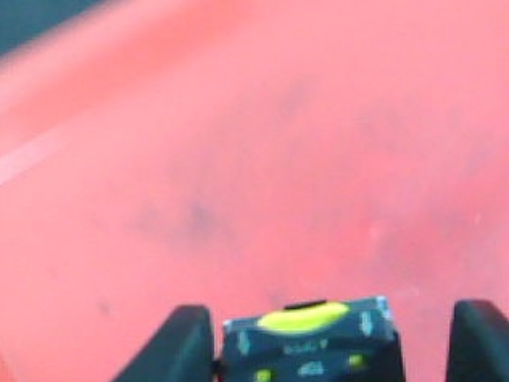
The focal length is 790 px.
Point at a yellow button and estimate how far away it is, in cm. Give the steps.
Pixel: (310, 318)
Opposite edges: (260, 327), (347, 312)
Size in pixels = √((347 − 260)² + (327 − 312)²) = 88 px
Actual size ≈ 1.3 cm
Distance = focal length × actual size ÷ size in pixels = 790 × 1.3 ÷ 88 = 11.7 cm
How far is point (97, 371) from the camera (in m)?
0.297
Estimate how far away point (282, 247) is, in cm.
31.5
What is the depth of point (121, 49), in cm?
31.9
